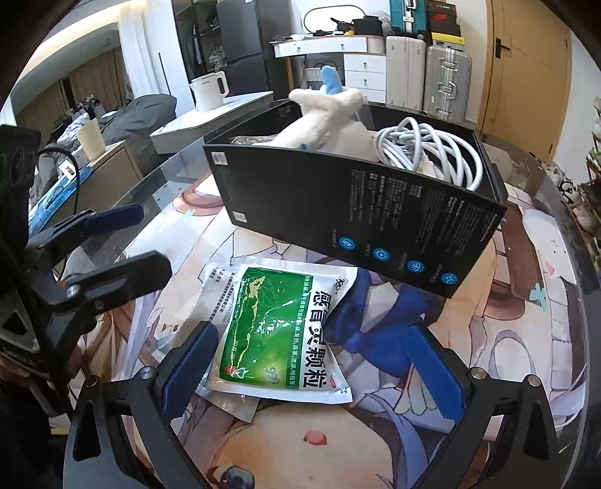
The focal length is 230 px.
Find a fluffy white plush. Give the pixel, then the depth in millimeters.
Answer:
(330,112), 122 millimeters

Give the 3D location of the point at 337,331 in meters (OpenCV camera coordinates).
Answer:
(0.014, 0.038, 0.121)

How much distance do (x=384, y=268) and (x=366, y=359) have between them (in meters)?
0.055

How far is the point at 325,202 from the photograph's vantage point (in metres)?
0.119

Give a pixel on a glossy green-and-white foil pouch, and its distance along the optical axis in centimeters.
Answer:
(279, 330), 10.6 centimeters

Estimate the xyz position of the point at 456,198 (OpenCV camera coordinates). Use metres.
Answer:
(0.060, -0.026, 0.080)

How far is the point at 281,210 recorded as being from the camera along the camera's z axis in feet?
0.460

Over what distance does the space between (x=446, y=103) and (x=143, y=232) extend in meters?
1.891

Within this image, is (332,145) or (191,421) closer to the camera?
(191,421)

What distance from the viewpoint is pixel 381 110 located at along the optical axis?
16.0 centimetres

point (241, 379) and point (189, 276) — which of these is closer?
point (241, 379)

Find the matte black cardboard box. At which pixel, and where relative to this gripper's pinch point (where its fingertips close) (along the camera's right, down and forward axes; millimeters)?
(360, 211), offset (23, -61, -16)

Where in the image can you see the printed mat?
[526,320]

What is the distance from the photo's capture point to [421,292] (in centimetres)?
13.1

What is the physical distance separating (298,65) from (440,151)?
251.4 cm

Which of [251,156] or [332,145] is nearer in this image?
[251,156]

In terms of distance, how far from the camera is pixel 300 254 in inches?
6.21

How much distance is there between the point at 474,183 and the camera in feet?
0.249

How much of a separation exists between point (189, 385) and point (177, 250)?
13.3 cm

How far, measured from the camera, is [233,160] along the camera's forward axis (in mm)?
126

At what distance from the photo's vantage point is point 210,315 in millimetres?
112
